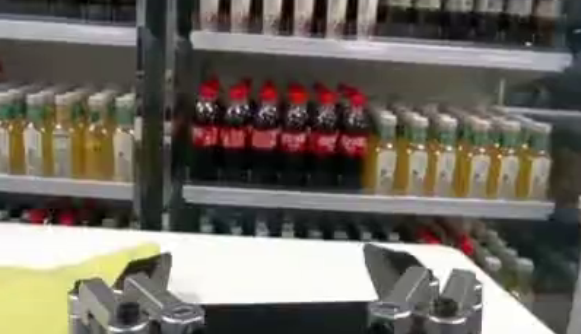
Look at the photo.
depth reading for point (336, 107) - 115.4 cm.
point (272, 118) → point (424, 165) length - 37.3 cm.
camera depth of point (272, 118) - 113.4 cm.
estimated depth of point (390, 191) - 117.1 cm.
